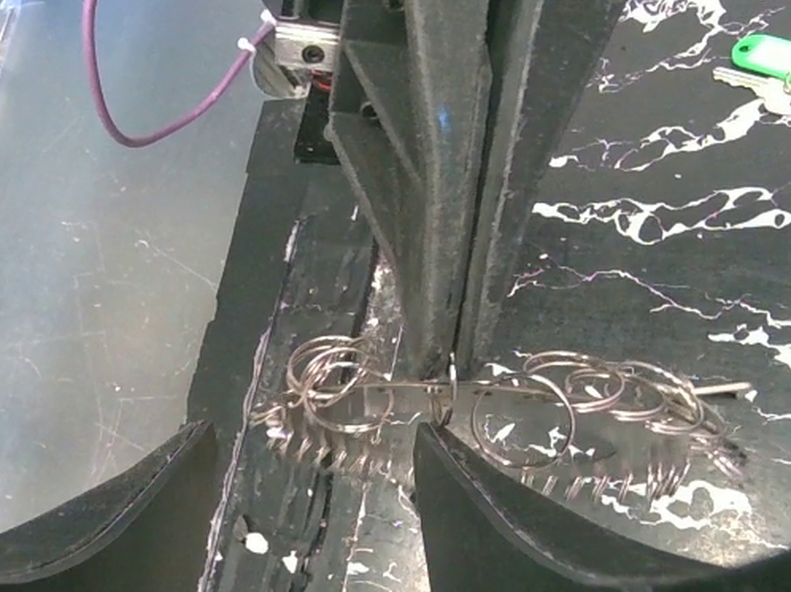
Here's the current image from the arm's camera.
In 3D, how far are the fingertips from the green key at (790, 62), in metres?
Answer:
0.377 m
